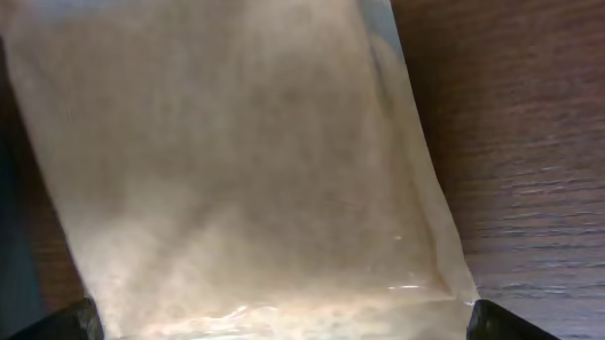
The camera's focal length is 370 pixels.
What's the depth to the beige translucent bag @ (232, 183)? Roughly is fine.
Answer: ~0.12 m
Along the viewing direction, how far away is pixel (555, 171)? Roughly is fine.
Answer: ~0.11 m
Which is at a greater distance from the camera, pixel (78, 248) or pixel (487, 203)?
Answer: pixel (78, 248)
What is the Euclidean distance between the beige translucent bag @ (232, 183) and pixel (555, 171)? Roughly is fine.
Answer: ~0.09 m
Would you say pixel (440, 189) lies more than 0.28 m from where the camera is?
Answer: nope
